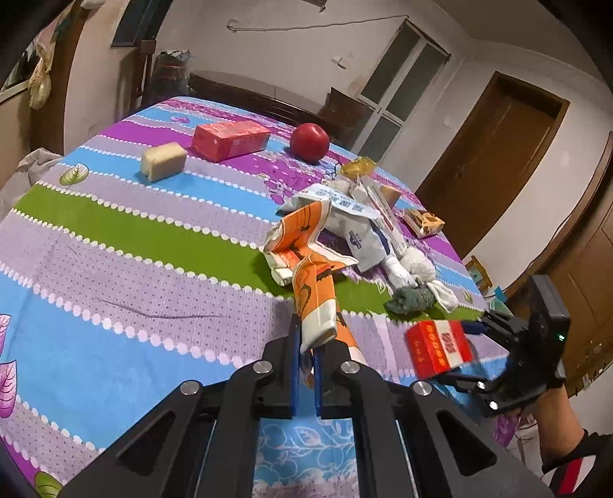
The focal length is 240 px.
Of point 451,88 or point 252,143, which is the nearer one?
point 252,143

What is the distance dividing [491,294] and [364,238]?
1.496 meters

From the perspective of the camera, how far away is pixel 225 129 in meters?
0.293

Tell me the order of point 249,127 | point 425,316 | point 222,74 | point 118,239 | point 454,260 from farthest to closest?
point 222,74
point 454,260
point 249,127
point 425,316
point 118,239

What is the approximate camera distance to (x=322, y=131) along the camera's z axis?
16.20 inches

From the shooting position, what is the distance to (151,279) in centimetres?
14.2

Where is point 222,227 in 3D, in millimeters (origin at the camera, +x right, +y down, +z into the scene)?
(-80, -32, 212)

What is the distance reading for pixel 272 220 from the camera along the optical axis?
25.4 centimetres

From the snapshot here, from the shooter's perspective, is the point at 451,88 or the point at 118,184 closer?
the point at 118,184

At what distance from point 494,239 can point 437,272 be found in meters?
1.351

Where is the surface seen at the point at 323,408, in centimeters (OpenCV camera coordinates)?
(0.6, 4.7, 6.5)

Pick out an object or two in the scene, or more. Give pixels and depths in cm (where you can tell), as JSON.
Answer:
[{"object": "striped tablecloth", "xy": [115, 245], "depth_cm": 14.1}, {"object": "carton", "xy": [439, 347], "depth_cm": 20.2}, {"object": "red apple", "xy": [309, 142], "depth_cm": 40.5}, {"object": "red box", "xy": [230, 138], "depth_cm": 28.4}, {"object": "beige block", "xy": [164, 161], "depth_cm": 20.8}, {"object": "crumpled orange-and-white wrapper", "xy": [307, 264]}]

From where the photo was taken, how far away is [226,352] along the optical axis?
0.448 feet

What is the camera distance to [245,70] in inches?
60.57

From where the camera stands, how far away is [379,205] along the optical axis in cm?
33.4

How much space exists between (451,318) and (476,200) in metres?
1.860

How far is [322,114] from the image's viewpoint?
45.60 inches

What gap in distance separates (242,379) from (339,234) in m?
0.213
